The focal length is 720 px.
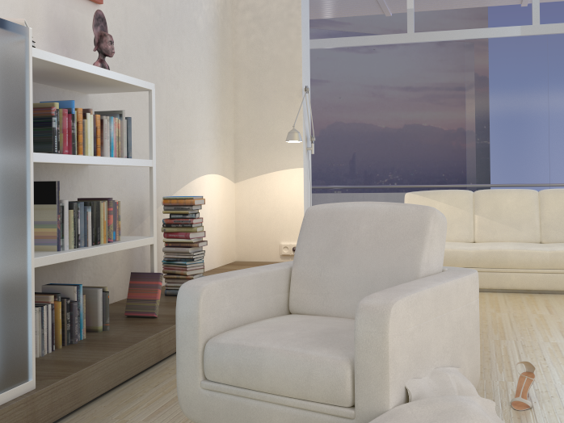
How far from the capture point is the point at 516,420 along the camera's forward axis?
9.38 ft

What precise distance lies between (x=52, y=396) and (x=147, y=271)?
2.43 meters

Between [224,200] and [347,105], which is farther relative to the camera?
[347,105]

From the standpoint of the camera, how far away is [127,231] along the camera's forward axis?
4.97 meters

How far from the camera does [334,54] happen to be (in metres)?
14.3

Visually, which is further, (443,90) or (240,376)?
(443,90)

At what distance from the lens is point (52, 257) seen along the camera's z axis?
3.30m

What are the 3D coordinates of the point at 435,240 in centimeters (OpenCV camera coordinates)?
(62, 11, 290)

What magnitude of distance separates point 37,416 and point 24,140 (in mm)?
1052

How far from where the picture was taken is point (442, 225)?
2.95 metres

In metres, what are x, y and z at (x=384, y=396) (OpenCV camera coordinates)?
(0.32, 0.58, 2.27)

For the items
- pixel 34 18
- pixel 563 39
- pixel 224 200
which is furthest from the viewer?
pixel 563 39

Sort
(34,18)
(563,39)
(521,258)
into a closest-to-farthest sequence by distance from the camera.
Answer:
1. (34,18)
2. (521,258)
3. (563,39)

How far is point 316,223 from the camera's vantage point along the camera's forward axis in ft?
10.4

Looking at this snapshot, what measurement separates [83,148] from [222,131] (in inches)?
126

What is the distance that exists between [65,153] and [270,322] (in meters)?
1.39

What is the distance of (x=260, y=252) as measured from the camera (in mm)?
7141

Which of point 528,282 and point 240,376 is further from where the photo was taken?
point 528,282

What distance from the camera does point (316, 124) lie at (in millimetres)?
14191

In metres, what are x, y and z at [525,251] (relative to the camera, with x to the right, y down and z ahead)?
(2.02, 0.33, 5.95)

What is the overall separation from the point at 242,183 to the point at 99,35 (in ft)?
10.6

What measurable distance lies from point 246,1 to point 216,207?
211 centimetres

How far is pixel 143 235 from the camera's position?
5.21 m
